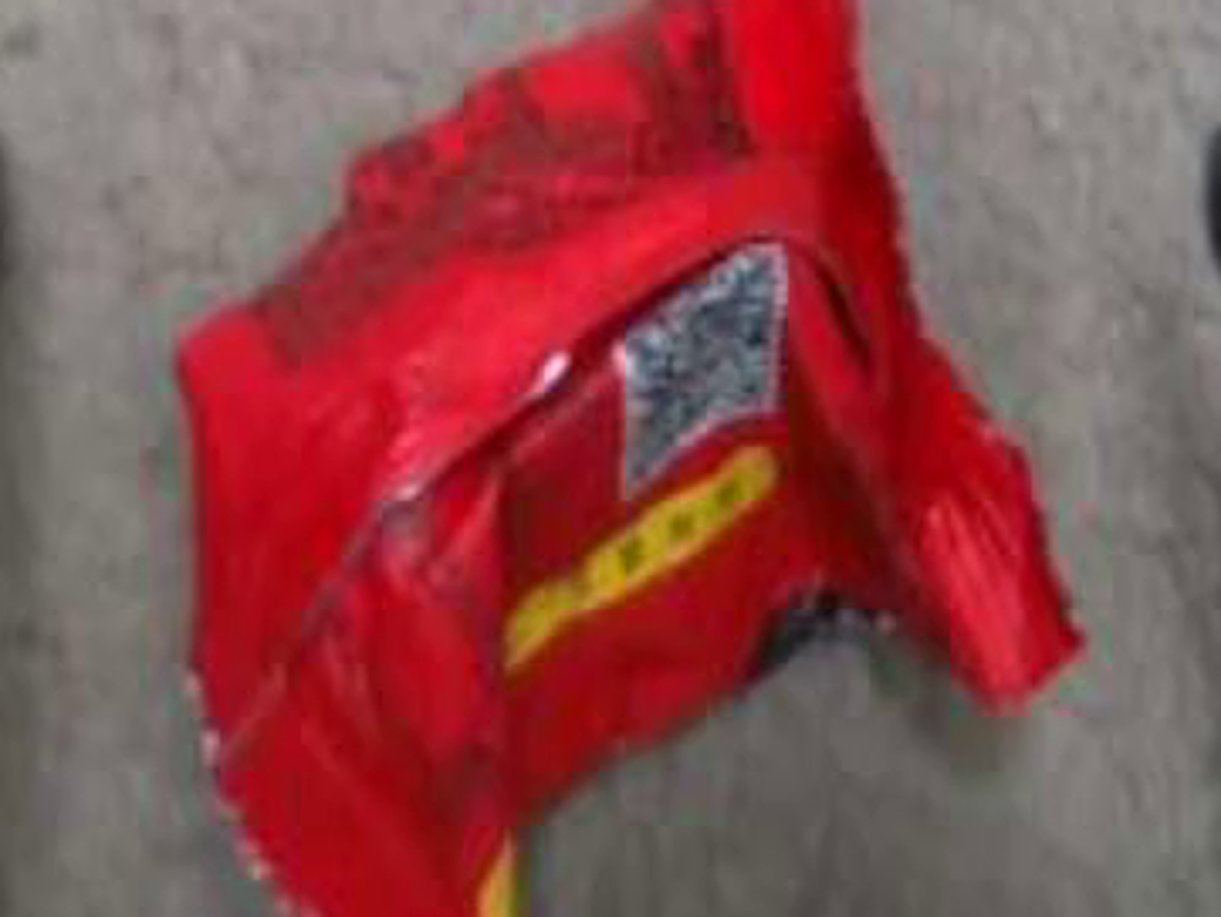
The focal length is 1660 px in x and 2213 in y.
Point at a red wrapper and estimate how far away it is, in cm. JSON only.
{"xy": [603, 411], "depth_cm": 10.9}
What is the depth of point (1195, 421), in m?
0.14
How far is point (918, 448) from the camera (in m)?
0.12
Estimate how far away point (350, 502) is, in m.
0.10
